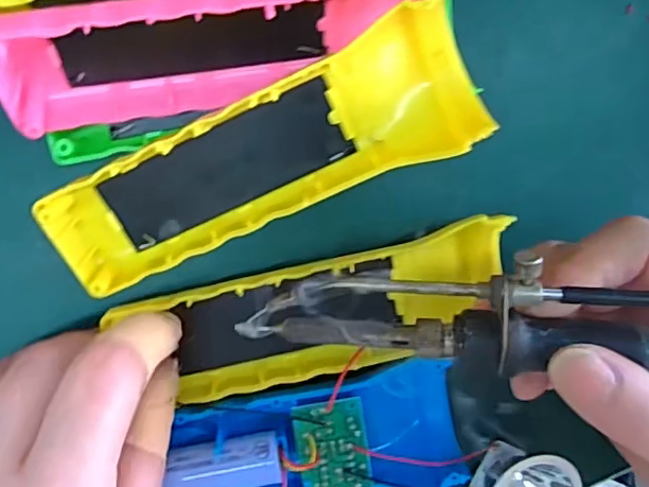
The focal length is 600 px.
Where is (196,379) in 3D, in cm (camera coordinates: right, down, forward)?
(-5.0, 5.2, 23.5)

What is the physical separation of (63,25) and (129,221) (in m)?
0.08

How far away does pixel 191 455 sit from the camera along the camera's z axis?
0.22m

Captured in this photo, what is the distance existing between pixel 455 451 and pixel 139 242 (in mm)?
151

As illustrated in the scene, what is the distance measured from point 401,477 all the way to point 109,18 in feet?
0.63

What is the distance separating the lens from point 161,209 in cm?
22.2

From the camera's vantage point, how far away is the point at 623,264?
0.18m

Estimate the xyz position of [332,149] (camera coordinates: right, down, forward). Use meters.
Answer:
(0.002, -0.034, 0.214)

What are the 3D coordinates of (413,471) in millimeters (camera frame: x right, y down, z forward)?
(34, 87, 236)

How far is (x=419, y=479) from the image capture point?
0.23 meters

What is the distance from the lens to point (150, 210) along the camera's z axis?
222 millimetres

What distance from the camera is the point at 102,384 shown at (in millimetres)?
162

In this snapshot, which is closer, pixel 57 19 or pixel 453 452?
pixel 57 19

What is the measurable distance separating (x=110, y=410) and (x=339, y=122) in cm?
11.7

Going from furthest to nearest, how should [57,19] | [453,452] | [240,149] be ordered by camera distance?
[453,452] > [240,149] > [57,19]

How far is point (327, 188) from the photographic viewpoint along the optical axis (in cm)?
20.8

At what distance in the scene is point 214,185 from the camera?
0.22 metres

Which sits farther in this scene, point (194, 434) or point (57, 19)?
point (194, 434)

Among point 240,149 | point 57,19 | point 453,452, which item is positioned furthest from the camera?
point 453,452

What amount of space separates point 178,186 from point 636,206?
19.7 centimetres

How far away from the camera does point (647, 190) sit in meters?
0.27

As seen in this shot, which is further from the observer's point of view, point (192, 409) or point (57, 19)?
point (192, 409)
